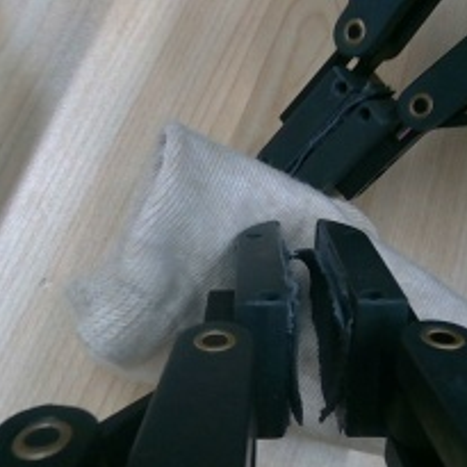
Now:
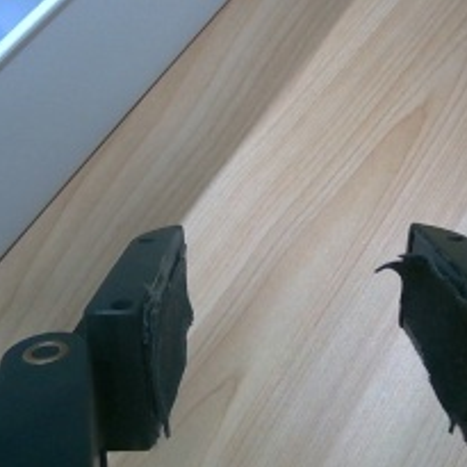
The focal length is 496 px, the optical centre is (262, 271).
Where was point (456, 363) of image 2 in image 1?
on the gripper
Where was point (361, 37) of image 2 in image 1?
[70, 198]
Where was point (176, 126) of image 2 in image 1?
out of view
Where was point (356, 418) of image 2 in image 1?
out of view
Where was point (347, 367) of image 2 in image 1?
out of view
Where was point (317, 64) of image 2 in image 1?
out of view
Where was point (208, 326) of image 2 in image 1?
out of view
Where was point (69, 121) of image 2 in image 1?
out of view
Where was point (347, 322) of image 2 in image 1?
out of view
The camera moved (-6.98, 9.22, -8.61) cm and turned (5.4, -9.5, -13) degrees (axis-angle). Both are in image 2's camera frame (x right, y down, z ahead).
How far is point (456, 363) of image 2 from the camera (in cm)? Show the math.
Match in image 1: it moves with the camera, so can't triangulate
Depth by eye ≈ 8.5 cm
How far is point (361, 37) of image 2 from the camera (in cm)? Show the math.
Match in image 1: (70, 198)
Lens distortion: small
Without the rotation = (70, 198) rotated by (-5.4, 9.5, 13) degrees = (175, 217)
Disparity in x = 175 - 361 = -186 px
Pixels from centre = 175 - 262 = -87 px
Depth = (focal length · move right - pixels from centre · move ahead) / disparity = (496 · (-6.98) - (-87) · (-8.61)) / (-186) = (-3462.08 - 749.07) / (-186) = -4211.15 / (-186) = 22.6 cm
